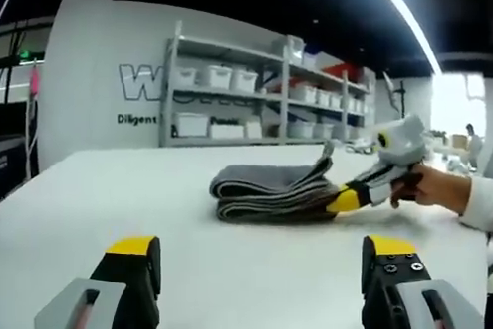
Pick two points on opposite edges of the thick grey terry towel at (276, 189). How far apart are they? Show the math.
True span ≈ 15.6 cm
Edges: (218, 199), (327, 181)
Apparent span = √((327 - 218)² + (199 - 181)²) = 110 px
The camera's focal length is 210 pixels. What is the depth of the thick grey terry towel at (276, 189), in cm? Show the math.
Distance from the camera = focal length × true span / apparent span = 210 × 15.6 / 110 = 29.8 cm
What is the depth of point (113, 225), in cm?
21.6
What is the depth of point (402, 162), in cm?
24.8
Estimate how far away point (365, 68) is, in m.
4.75
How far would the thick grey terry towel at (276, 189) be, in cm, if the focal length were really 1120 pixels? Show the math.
Distance from the camera = focal length × true span / apparent span = 1120 × 15.6 / 110 = 158.8 cm
